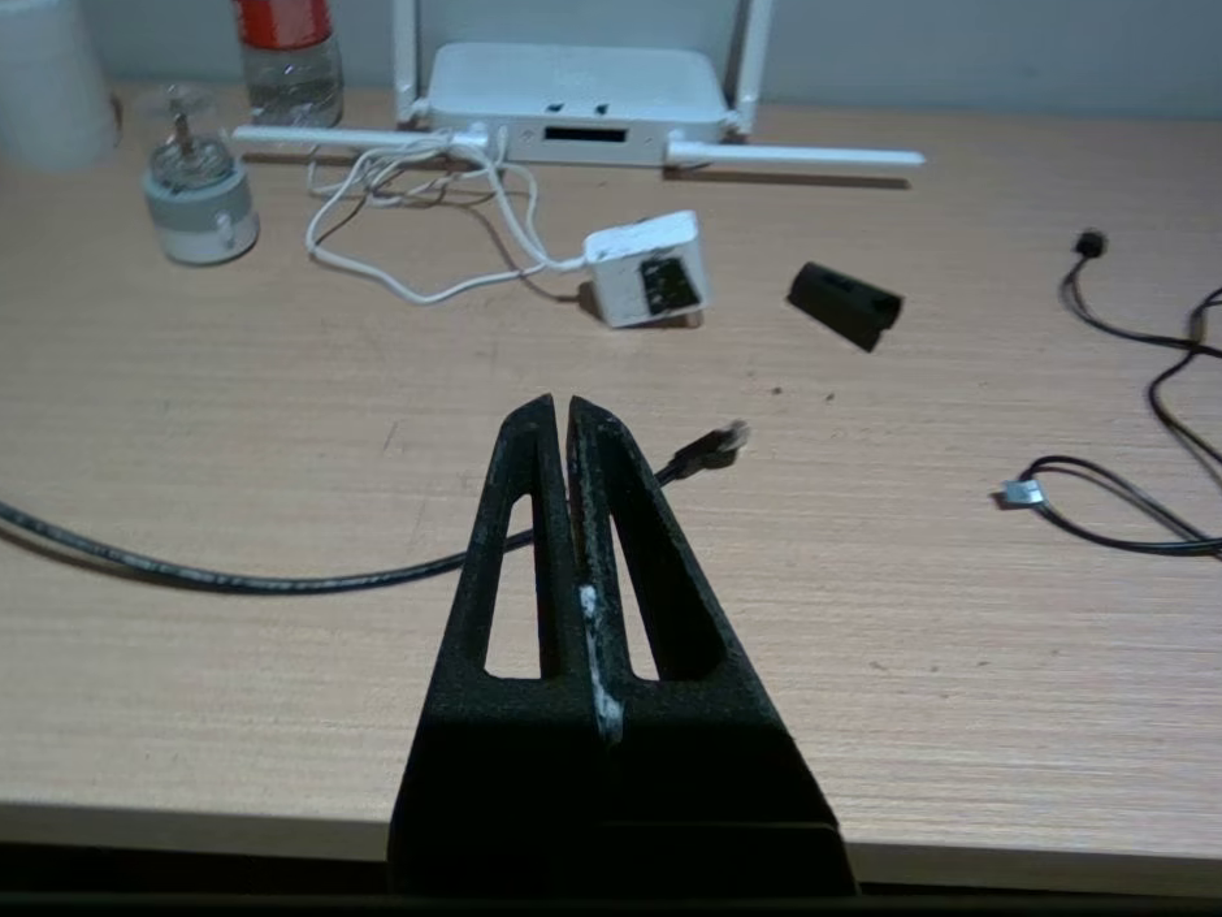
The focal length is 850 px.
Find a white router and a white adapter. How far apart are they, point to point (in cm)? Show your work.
White router: pixel (588, 106), depth ≈ 56.2 cm
White adapter: pixel (646, 264), depth ≈ 43.2 cm
Difference in the image plane ≈ 13.7 cm
Depth difference = 56.2 - 43.2 = 13.0 cm
Total distance = √(difference in the image plane² + depth difference²) = √(13.7² + 13.0²) = 18.9 cm
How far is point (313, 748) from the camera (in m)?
0.285
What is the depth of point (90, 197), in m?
0.527
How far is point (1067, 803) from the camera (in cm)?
28.3
